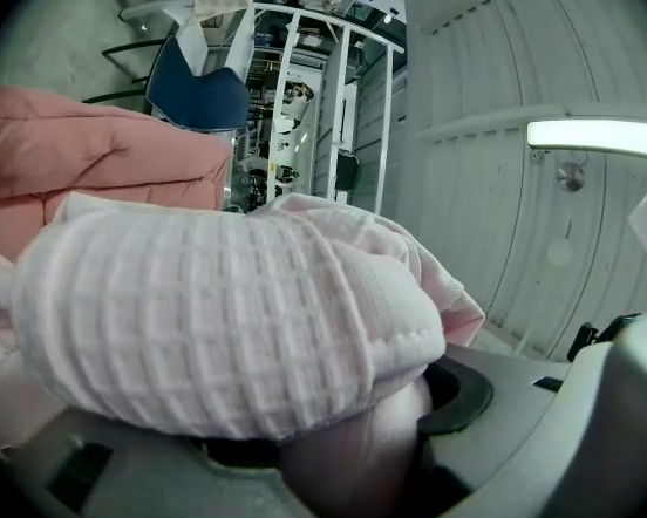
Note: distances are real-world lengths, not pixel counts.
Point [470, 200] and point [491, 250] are 2 ft apart.
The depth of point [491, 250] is 4 ft.
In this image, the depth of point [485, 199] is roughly 4 ft.
